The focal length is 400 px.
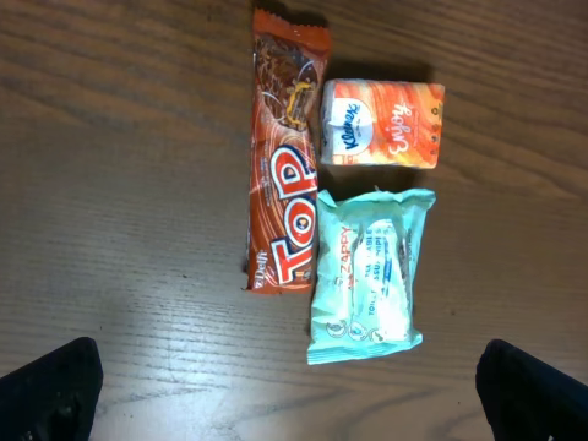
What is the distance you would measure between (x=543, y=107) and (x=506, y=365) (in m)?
0.278

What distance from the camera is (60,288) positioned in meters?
0.255

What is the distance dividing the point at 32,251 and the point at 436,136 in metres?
0.264

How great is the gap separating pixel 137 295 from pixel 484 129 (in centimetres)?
27.2

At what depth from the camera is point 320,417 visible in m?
0.325

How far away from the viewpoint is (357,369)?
32.1 cm

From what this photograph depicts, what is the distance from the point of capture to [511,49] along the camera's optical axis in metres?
0.279

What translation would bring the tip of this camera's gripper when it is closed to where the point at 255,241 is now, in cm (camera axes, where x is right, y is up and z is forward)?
(-2.2, 2.0, 16.3)

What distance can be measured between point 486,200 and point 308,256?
0.494 ft

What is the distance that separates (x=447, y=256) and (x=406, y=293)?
67 millimetres

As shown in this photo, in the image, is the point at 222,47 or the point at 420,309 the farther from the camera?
the point at 420,309

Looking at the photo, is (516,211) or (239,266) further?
(516,211)

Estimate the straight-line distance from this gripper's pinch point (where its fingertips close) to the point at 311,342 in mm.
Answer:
200

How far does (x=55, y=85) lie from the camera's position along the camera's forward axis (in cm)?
22.5

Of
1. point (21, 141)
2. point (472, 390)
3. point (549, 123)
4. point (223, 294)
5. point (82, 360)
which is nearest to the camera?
point (82, 360)

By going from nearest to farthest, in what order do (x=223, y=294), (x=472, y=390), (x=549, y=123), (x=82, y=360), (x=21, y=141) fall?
(x=82, y=360), (x=21, y=141), (x=223, y=294), (x=549, y=123), (x=472, y=390)

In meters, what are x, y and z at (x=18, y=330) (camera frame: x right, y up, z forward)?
(-0.181, -0.072, 0.255)

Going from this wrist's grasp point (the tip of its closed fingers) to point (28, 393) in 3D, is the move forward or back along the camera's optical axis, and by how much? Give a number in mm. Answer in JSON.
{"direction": "back", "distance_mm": 23}

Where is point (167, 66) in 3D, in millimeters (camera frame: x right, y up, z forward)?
(-76, 92, 236)

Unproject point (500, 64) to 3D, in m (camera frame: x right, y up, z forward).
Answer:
(0.145, 0.110, 0.280)

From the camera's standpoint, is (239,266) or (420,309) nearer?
(239,266)

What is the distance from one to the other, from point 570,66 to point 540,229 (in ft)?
0.407

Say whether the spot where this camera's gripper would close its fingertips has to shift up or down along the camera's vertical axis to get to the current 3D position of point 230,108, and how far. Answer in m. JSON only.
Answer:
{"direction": "up", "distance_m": 0.104}

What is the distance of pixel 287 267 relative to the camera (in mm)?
260

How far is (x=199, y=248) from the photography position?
10.54 inches

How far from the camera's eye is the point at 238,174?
261 millimetres

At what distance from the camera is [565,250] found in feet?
1.097
